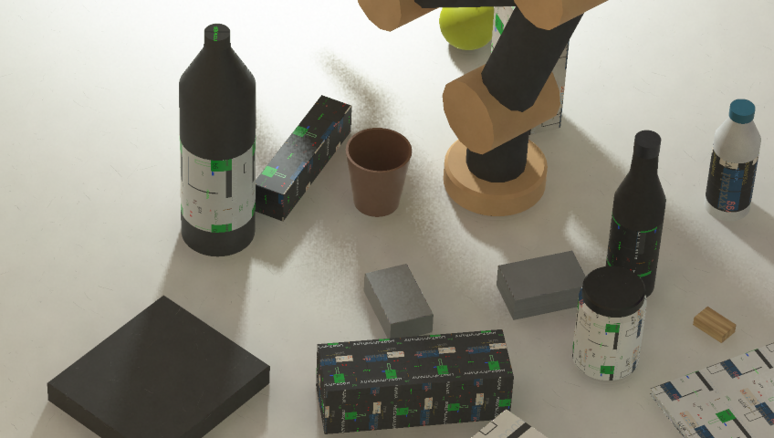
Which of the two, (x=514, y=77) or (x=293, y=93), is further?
(x=293, y=93)

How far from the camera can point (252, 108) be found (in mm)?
3426

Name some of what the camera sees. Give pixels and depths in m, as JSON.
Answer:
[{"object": "bottle", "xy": [639, 213], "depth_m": 3.427}, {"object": "box", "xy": [302, 157], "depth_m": 3.618}]

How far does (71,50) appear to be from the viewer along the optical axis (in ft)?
12.504

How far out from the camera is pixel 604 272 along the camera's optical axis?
11.121 feet

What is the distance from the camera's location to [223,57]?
3.378 meters

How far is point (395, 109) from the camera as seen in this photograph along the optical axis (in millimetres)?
3754

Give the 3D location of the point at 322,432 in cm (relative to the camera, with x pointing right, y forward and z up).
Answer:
(-7.2, 335.9, -23.9)

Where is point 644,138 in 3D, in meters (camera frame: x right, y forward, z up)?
(0.290, 3.387, 0.091)

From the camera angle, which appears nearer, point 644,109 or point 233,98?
point 233,98

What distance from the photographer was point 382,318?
346.7 centimetres

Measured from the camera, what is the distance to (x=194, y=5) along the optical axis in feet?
12.740

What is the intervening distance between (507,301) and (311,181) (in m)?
0.306

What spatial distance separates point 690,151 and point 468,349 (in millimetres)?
507

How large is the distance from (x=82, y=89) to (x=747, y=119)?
836mm

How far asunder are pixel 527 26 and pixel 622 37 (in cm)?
50.1

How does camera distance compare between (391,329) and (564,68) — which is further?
(564,68)

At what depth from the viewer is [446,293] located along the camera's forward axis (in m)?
3.524
